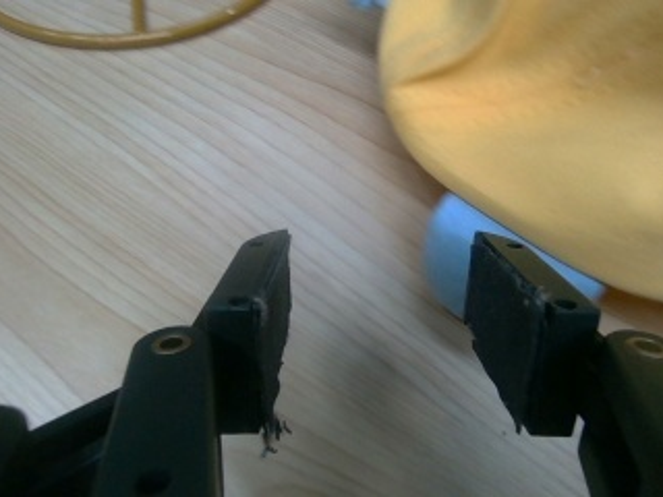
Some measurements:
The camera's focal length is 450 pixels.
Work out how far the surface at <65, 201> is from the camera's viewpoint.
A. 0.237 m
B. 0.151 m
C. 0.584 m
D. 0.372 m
B.
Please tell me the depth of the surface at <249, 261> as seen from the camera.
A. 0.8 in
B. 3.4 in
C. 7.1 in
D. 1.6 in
B.
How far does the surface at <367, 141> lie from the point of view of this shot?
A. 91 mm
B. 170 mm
B.
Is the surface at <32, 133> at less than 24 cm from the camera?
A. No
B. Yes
B.
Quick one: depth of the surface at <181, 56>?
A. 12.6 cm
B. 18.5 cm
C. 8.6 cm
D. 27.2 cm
B.
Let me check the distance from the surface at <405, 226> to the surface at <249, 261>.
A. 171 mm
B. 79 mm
B.
